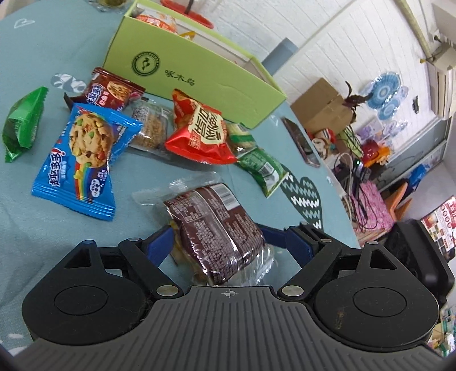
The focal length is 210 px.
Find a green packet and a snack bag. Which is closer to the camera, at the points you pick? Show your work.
Green packet: at (266, 170), depth ≈ 29.2 cm
Snack bag: at (198, 139), depth ≈ 21.7 cm
Depths: 21.7 < 29.2
Answer: snack bag
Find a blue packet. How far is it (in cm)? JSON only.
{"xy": [73, 178], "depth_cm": 12.4}
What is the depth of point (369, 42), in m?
0.72
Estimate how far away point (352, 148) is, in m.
1.06
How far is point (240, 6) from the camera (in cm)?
56.1
